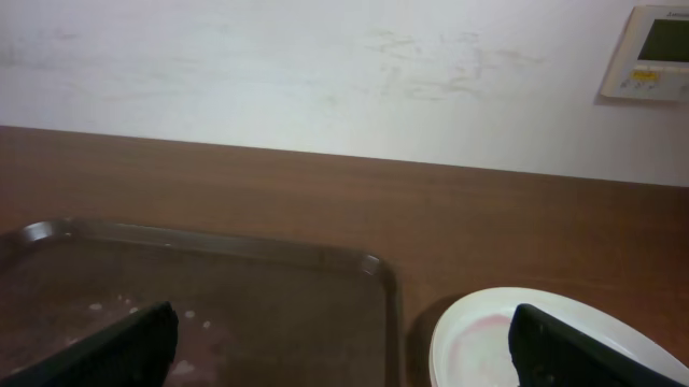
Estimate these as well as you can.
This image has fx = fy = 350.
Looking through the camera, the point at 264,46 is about 568 millimetres away.
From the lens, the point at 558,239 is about 443 millimetres away.
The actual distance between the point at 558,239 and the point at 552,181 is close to 189 millimetres.
